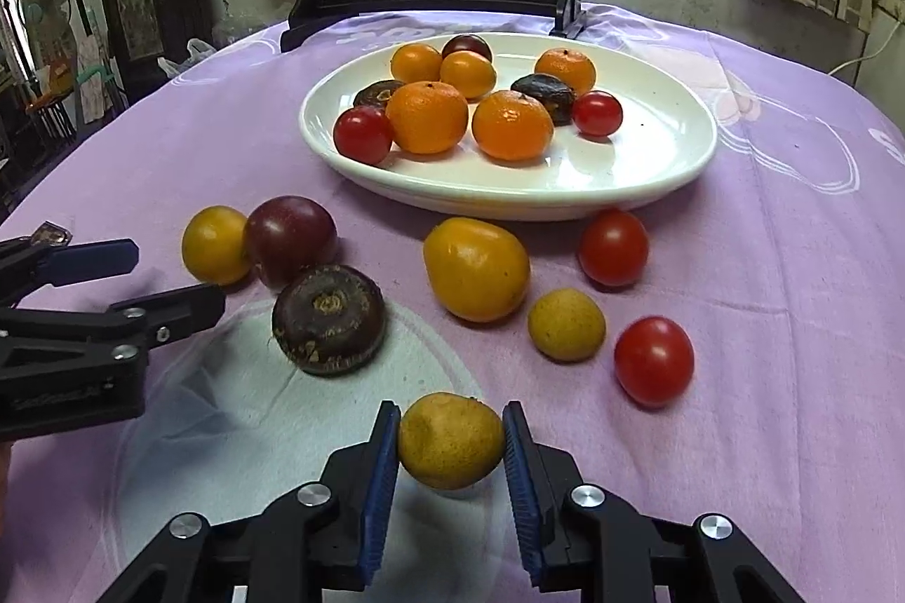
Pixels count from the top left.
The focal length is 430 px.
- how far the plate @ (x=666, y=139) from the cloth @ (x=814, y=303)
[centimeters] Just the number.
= 13.9
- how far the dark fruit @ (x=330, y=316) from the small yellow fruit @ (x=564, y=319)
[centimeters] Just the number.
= 8.2
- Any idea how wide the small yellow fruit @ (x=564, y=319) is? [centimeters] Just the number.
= 2.8
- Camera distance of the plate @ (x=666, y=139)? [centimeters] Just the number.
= 23.8
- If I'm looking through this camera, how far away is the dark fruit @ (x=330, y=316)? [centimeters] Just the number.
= 15.1
